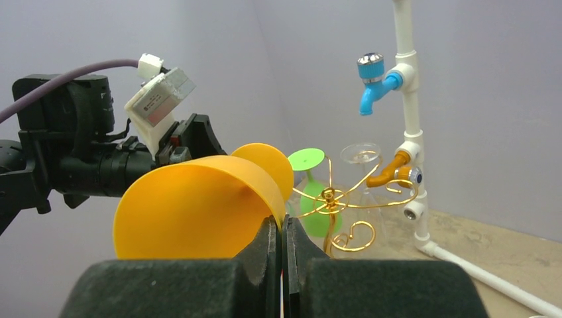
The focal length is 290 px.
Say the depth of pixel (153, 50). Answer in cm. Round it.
67 centimetres.
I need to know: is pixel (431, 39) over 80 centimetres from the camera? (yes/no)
No.
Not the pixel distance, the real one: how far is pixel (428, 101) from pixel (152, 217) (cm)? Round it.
67 centimetres.
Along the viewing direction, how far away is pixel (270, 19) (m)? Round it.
0.84 metres.
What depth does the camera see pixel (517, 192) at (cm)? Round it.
63 centimetres.
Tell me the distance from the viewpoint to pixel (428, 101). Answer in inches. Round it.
26 inches.
